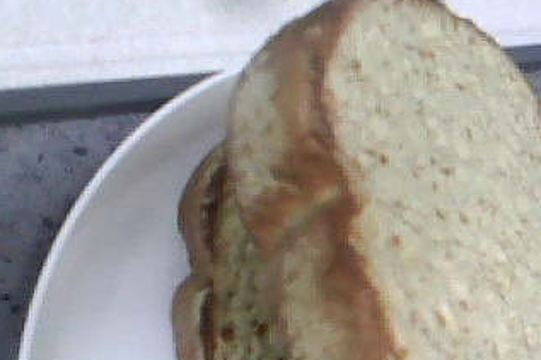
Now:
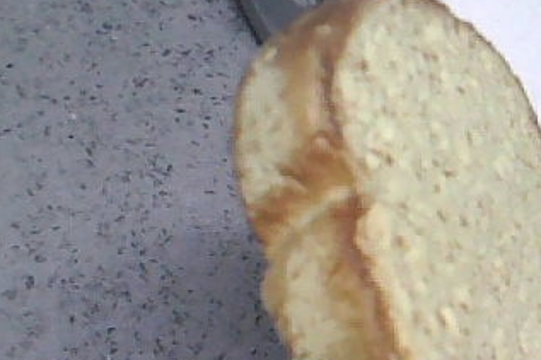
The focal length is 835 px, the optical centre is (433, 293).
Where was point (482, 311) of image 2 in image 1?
moved
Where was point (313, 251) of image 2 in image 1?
moved
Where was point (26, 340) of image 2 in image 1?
out of view
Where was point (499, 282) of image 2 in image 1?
moved
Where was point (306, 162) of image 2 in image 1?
moved
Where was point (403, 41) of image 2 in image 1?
moved
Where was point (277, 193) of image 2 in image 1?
moved
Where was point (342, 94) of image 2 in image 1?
moved
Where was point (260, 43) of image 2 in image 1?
out of view
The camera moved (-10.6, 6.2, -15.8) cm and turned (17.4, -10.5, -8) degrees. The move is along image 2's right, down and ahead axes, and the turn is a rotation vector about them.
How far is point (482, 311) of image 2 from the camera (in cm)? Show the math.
Same point in image 1: it moved, so can't triangulate
Depth: about 13.4 cm
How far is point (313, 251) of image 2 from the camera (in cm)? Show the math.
Same point in image 1: it moved, so can't triangulate
Depth: about 11.3 cm
